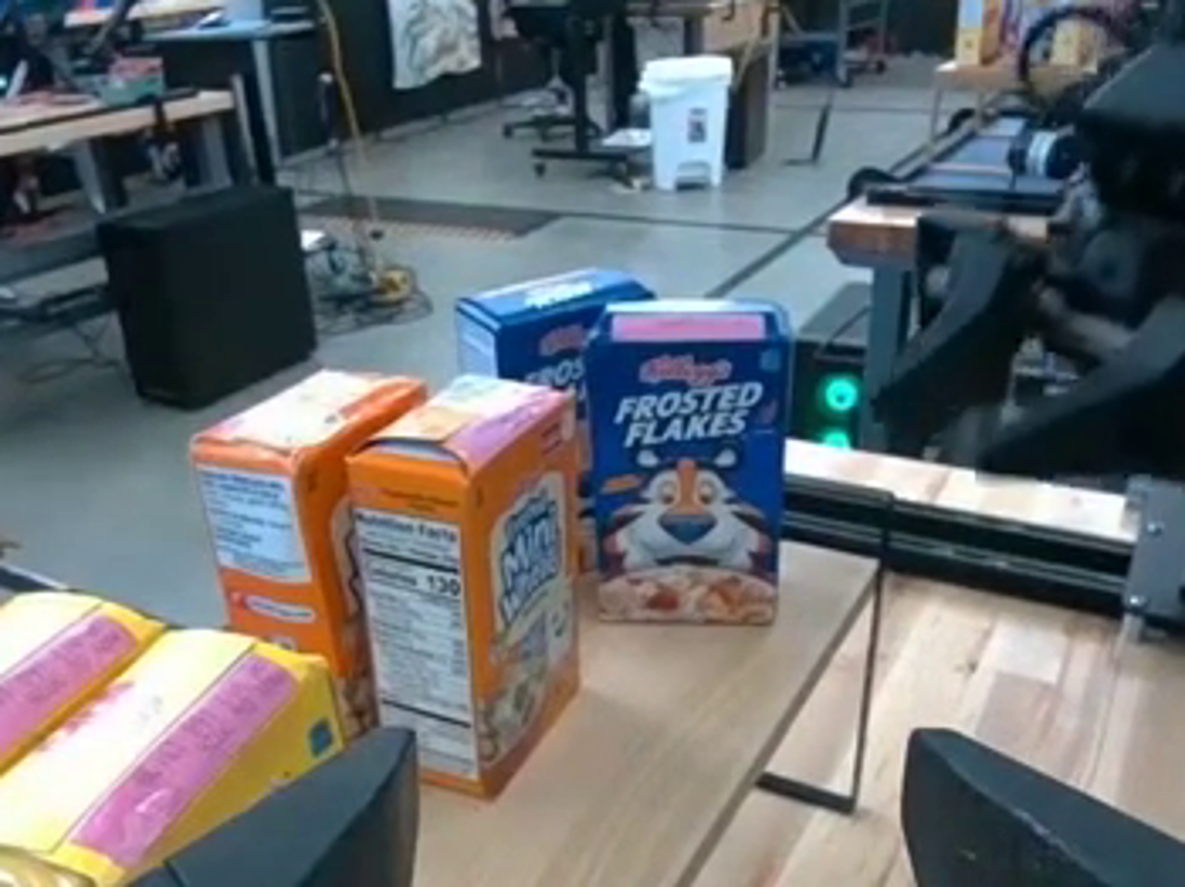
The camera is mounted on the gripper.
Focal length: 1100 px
- As the camera sees it, how much left or right, up or down, and forward or back does the blue box seen at <692, 357> need to travel to get to the orange box seen at <468, 468>? Answer in centimetres.
- left 7.2 cm, down 5.0 cm, back 9.0 cm
- in this photo, which way does the blue box seen at <692, 357> have to slide to end up at the yellow box seen at <211, 722>: right or left?
- left
- As seen in the frame, should the yellow box seen at <211, 722> be carried up or down to reach the blue box seen at <692, 357>?
- up
